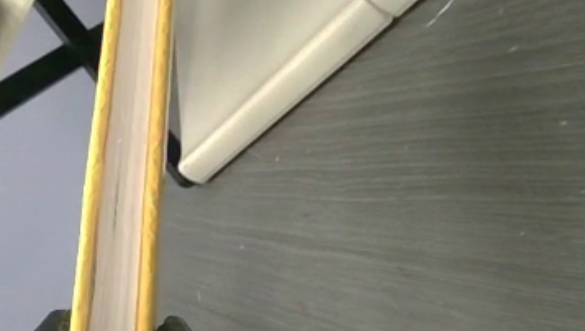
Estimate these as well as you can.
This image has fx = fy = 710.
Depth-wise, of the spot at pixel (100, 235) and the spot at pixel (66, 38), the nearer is the spot at pixel (100, 235).
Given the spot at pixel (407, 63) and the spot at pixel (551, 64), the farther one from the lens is the spot at pixel (407, 63).
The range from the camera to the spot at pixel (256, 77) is 54.1cm.
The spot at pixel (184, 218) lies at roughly 64.1cm from the camera.
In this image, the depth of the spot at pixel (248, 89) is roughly 54.5cm.
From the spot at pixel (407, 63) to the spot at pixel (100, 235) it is 35.7cm.
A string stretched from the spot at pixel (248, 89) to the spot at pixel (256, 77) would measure 1.1cm.
